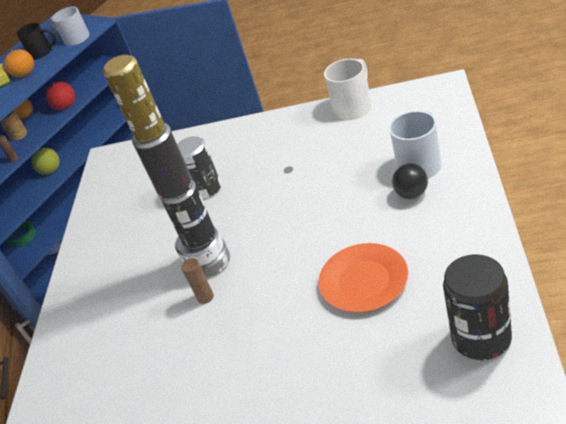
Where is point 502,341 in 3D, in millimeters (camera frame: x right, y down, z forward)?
(318, 187, 1085)

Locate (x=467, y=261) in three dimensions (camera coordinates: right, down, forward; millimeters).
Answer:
(262, 70, 1064)

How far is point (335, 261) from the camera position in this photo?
1.313 metres

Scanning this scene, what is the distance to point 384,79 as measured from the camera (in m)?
2.924

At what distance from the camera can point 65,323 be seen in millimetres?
1386

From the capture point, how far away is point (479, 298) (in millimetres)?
1014

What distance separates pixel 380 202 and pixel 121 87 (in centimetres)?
54.7

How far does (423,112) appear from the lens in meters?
1.409

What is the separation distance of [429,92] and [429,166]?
0.280 meters

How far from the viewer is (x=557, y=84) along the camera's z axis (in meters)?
2.636

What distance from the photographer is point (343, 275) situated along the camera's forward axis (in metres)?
1.295

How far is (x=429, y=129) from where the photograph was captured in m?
1.431

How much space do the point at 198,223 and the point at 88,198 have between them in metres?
0.457

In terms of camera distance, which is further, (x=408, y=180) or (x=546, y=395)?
(x=408, y=180)

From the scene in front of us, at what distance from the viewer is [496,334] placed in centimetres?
106.7

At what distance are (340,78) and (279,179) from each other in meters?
0.285

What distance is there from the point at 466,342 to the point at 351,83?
0.667 metres

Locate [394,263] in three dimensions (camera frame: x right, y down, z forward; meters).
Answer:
(0.191, 0.089, 1.276)

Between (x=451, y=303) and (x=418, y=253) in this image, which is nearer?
(x=451, y=303)

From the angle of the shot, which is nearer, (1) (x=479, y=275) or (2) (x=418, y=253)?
(1) (x=479, y=275)

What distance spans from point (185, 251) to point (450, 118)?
617mm
